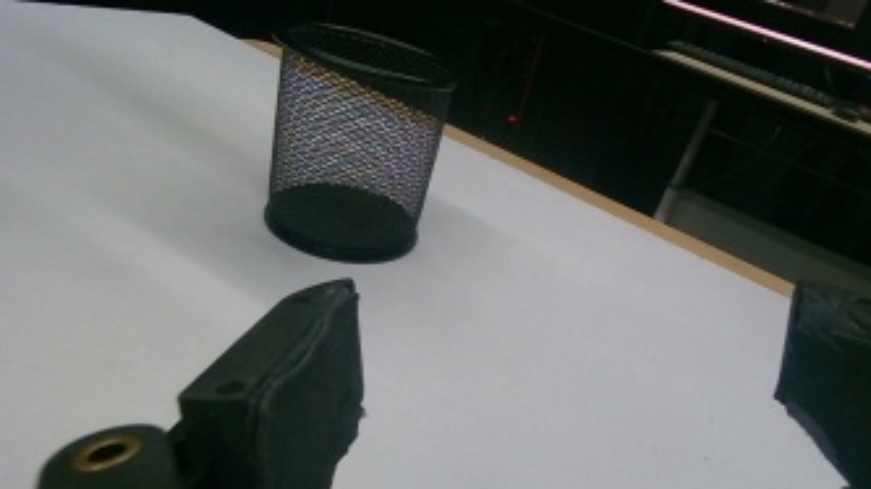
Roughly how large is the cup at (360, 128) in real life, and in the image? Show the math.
True size ≈ 12.2 cm
Edge pixels: (352, 260), (366, 33)
Apparent size = √((366 - 352)² + (260 - 33)²) = 227 px
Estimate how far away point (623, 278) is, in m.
0.373
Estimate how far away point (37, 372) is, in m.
0.181
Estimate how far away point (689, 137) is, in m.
1.647
